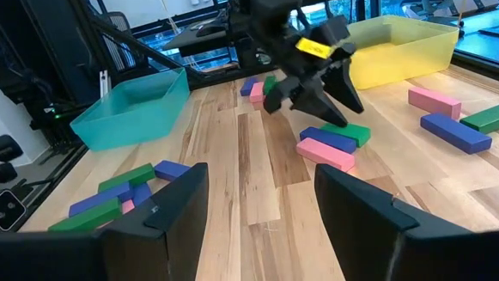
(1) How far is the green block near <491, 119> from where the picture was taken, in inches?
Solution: 12.8in.
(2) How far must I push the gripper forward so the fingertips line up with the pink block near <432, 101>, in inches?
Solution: 10.7in.
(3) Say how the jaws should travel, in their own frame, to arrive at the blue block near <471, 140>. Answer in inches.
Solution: Right by 9.3in, down by 2.5in, forward by 7.2in.
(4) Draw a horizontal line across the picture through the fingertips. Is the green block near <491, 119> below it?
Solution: No.
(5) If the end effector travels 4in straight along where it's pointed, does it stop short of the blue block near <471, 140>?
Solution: Yes.
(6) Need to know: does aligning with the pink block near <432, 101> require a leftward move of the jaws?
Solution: No.
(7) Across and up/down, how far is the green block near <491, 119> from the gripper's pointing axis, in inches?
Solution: Right by 11.0in, down by 2.0in.
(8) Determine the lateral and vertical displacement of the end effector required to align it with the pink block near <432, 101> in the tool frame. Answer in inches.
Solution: Right by 9.8in, down by 1.8in.
